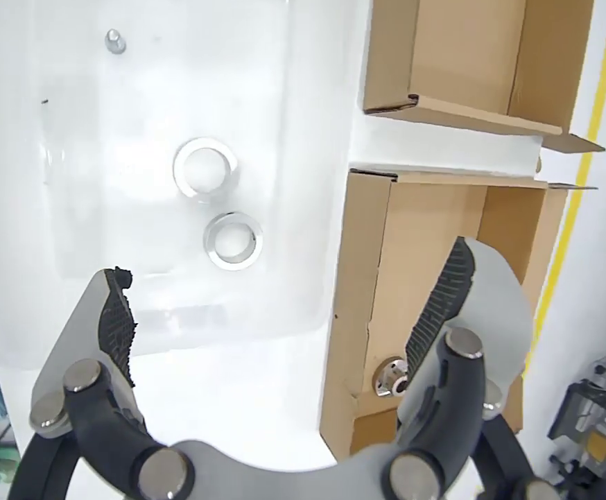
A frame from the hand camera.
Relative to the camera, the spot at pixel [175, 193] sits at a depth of 26 centimetres.
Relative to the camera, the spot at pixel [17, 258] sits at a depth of 23 centimetres.
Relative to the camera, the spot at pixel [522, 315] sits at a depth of 9 centimetres.
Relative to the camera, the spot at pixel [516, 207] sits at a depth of 38 centimetres.
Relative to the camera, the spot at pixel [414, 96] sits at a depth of 25 centimetres.
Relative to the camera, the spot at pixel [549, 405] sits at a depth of 234 centimetres.
